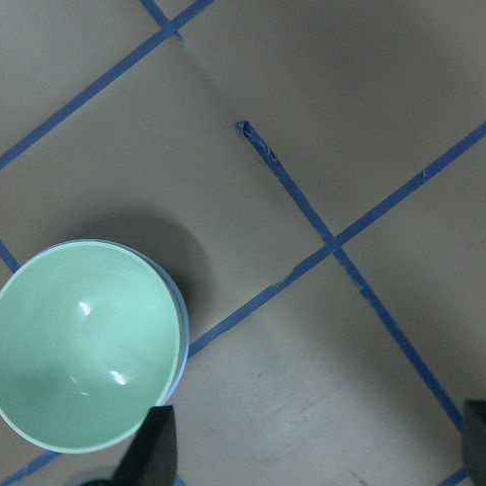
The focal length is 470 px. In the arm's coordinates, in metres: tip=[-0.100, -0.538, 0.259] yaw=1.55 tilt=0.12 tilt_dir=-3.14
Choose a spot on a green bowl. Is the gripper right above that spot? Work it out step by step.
Green bowl: at (86, 341)
Where the gripper would land: (296, 309)
Error right in the picture: about -0.186 m
Error up in the picture: about -0.023 m
Picture right, in the arm's axes = (cos(yaw), sin(yaw)) = (cos(1.55), sin(1.55)) = (0.021, 1.000)
Picture up, in the arm's axes = (-sin(yaw), cos(yaw)) = (-1.000, 0.021)
Move = error right * picture right + error up * picture up = -0.186 * (0.021, 1.000) + (-0.023) * (-1.000, 0.021) = (0.019, -0.186) m
Goal = tip + move = (-0.100, -0.538) + (0.019, -0.186) = (-0.081, -0.724) m
Length of the move = sqrt(0.019^2 + (-0.186)^2) = 0.187 m
Lined up (within 0.02 m)? 0.187 >= 0.02, so no
